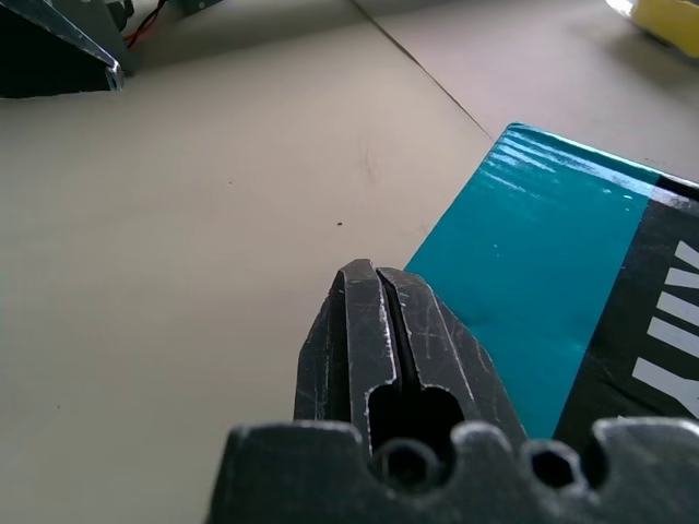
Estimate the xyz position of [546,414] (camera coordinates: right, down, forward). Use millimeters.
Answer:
(45, 35, 97)

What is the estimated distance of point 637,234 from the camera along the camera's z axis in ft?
0.415

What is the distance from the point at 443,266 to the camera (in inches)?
4.86

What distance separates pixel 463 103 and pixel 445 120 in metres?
0.021

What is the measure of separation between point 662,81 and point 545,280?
9.81 inches

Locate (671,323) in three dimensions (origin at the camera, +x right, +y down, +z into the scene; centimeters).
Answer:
(8.4, 1.6, 11.0)

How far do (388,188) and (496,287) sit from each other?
0.400ft

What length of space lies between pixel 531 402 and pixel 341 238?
12.5 centimetres

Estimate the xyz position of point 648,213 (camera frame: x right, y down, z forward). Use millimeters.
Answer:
(92, -14, 131)

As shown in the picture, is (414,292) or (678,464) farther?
(414,292)

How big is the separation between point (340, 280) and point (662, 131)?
263 millimetres

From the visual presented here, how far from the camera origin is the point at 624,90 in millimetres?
274

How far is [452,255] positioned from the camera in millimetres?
126

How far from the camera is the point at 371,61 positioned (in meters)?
0.296

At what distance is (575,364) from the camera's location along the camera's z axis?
108mm

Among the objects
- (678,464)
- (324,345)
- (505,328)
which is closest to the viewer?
(678,464)

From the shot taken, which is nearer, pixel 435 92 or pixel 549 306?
pixel 549 306

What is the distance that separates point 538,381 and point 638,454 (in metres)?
0.056

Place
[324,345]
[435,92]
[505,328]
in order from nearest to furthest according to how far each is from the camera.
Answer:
[324,345] < [505,328] < [435,92]

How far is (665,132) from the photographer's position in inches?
9.81

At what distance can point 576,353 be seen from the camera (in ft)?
0.362

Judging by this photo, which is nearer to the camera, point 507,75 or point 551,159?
point 551,159

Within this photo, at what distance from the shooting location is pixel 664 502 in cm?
4.5
